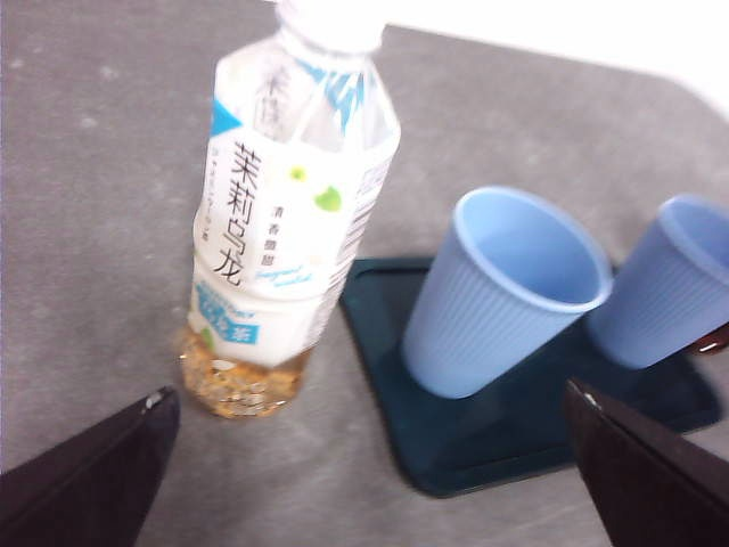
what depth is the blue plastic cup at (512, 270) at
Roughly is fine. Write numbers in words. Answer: thirty centimetres
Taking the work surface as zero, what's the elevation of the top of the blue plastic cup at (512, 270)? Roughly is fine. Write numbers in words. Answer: eleven centimetres
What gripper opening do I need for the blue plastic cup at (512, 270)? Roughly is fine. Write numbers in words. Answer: eight centimetres
